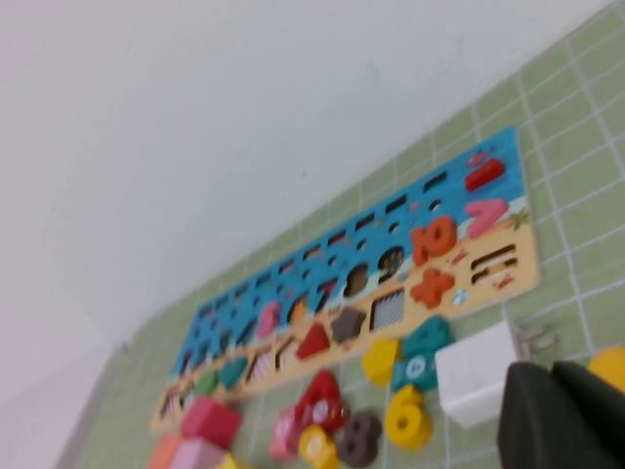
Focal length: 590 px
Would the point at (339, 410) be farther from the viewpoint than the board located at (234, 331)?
No.
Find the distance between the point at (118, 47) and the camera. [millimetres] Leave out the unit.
614
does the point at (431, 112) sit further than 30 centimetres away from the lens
Yes.
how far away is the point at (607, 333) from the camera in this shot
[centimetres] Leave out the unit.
33.7
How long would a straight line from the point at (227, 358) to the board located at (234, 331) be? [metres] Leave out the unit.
0.035
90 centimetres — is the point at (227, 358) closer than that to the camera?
Yes.
